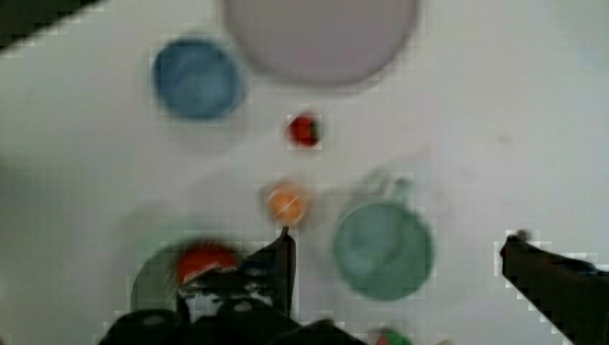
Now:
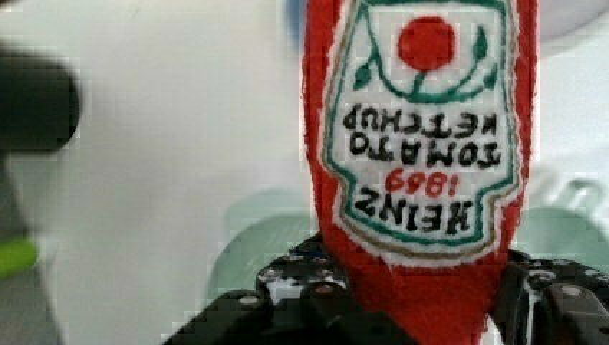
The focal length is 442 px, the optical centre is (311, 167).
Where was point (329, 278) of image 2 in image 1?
on the gripper
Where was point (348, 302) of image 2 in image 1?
on the gripper
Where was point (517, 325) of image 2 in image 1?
on the gripper
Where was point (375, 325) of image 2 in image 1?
on the gripper
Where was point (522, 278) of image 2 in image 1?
on the gripper
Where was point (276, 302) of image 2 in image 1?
on the gripper
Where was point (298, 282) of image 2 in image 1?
on the gripper
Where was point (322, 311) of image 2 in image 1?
on the gripper
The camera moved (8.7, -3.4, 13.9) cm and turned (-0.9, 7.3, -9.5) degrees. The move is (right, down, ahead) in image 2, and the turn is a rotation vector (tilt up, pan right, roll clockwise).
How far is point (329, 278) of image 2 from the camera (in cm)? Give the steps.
Match in image 1: it moves with the camera, so can't triangulate
Estimated depth ≈ 11.9 cm
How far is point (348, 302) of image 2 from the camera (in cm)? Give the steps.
Match in image 1: it moves with the camera, so can't triangulate
Estimated depth ≈ 10.4 cm
